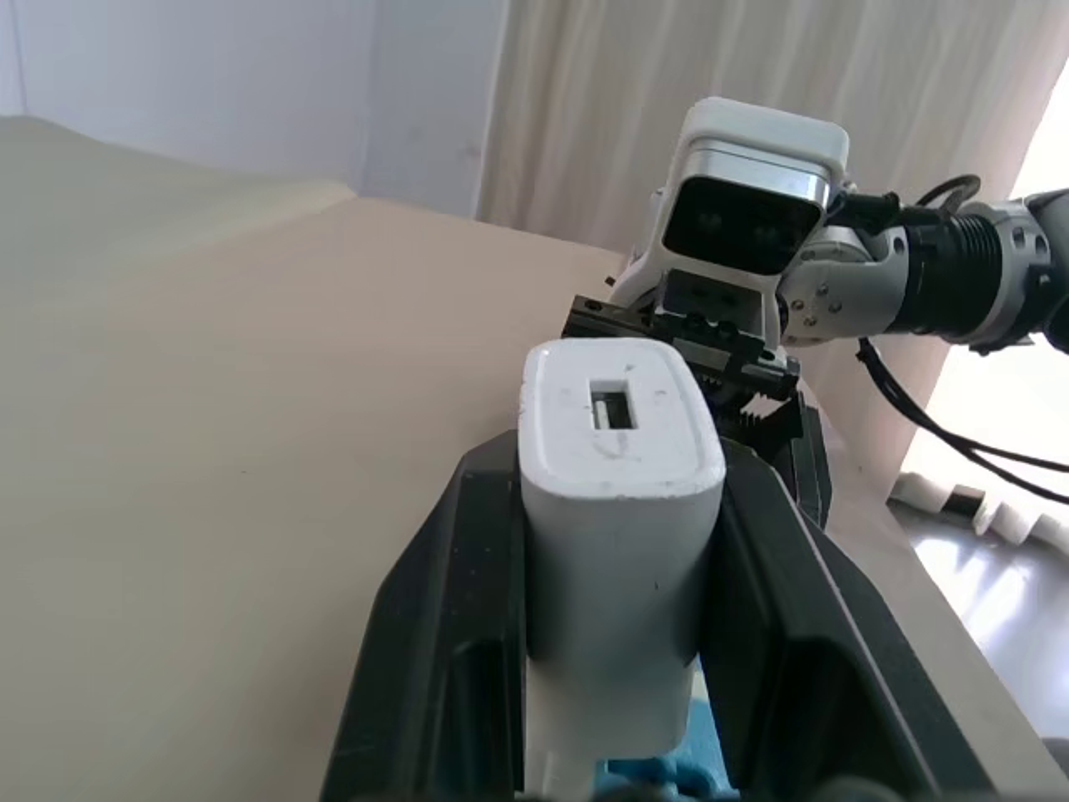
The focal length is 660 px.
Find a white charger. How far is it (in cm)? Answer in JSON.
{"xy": [617, 537], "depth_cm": 6.8}
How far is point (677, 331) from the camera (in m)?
0.193
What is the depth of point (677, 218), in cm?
19.1
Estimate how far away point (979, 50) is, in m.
1.092
